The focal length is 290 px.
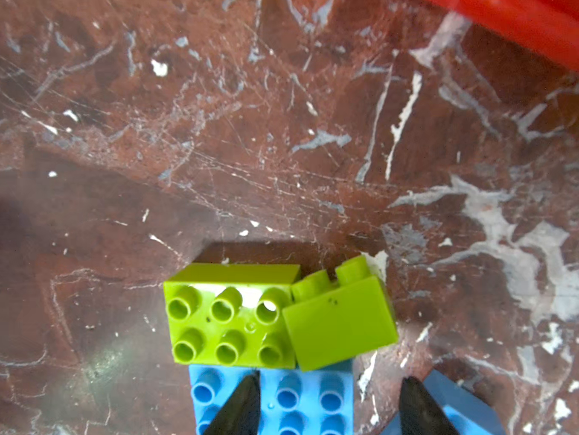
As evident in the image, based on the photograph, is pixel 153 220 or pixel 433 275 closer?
pixel 433 275

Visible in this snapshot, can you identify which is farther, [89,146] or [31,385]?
[31,385]

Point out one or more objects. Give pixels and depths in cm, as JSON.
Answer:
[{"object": "six-stud green brick", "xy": [232, 317], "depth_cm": 10.4}, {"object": "blue brick", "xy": [281, 405], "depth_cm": 10.7}, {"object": "tipped small green brick", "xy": [339, 317], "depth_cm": 9.3}]

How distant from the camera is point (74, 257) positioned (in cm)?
14.2

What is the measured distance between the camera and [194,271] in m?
0.119

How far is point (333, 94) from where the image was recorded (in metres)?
0.104

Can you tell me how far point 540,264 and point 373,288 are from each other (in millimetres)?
69

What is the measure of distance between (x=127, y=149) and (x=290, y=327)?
0.305ft

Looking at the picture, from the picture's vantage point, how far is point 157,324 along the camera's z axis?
140 mm

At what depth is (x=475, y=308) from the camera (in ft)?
0.348

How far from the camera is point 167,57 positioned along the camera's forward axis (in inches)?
4.54

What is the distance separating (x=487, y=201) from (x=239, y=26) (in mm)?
107

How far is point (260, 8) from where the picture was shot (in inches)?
4.11

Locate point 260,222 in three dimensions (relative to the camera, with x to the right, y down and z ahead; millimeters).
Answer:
(-11, 2, 120)

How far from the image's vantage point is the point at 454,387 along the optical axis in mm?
109

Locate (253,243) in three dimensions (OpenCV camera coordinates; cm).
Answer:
(-1.4, 1.0, 12.2)

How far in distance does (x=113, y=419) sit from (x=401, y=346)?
0.489ft
